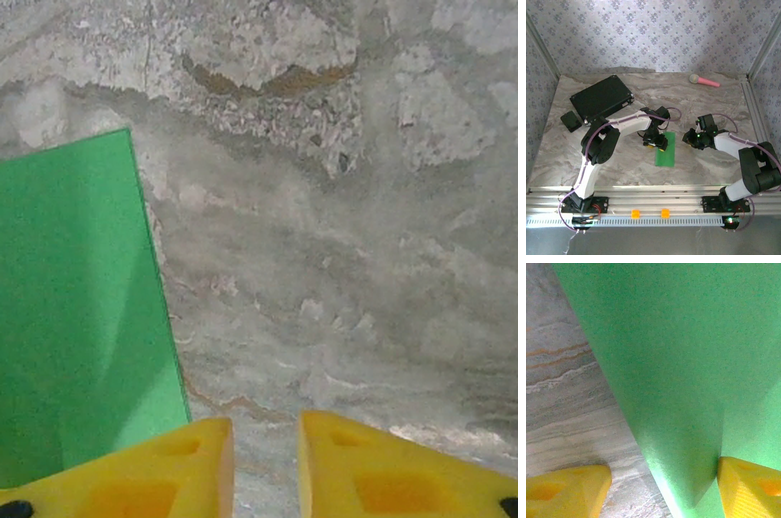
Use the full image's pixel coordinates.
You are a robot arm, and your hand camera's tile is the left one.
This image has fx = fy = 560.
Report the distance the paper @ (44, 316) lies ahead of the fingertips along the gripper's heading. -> around 7.2cm
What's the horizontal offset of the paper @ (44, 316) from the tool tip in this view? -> 6.6cm left
